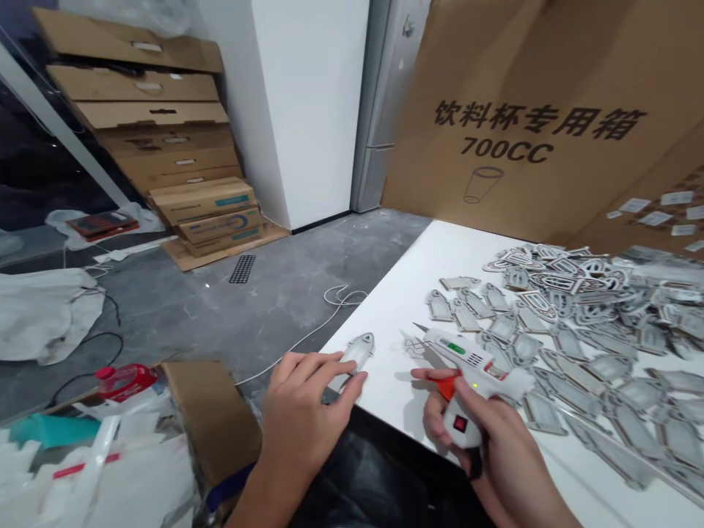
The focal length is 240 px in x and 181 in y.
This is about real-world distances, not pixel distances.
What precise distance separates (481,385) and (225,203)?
1478 millimetres

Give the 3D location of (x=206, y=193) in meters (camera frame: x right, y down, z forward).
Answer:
(-0.774, -0.496, 1.196)

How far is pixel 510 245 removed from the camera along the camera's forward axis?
590 mm

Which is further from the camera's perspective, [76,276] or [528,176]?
[76,276]

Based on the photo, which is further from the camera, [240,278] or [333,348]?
[240,278]

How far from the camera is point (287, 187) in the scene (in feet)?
4.647

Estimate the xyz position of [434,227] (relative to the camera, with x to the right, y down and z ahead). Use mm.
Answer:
(211, -126, 630)

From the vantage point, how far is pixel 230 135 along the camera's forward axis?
1.282m

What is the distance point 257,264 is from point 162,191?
70.7 cm

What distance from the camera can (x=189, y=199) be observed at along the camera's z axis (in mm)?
1156

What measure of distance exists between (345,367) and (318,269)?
3.856ft

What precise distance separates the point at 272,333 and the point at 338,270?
0.585 metres

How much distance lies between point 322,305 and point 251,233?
0.835 meters

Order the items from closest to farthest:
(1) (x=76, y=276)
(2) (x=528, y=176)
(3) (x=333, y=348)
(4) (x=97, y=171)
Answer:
1. (3) (x=333, y=348)
2. (2) (x=528, y=176)
3. (1) (x=76, y=276)
4. (4) (x=97, y=171)

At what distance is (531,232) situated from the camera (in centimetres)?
60.2

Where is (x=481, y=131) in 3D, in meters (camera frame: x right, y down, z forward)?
(0.260, -0.359, 0.494)

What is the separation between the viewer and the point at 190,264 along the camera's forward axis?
54.60 inches

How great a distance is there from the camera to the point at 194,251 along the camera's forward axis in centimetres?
138.1

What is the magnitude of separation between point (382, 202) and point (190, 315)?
116.8 centimetres

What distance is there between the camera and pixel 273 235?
5.351 feet

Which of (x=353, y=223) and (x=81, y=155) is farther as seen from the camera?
(x=353, y=223)

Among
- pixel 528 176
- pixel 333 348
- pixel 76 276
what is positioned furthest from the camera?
pixel 76 276

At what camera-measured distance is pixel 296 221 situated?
1.609 metres
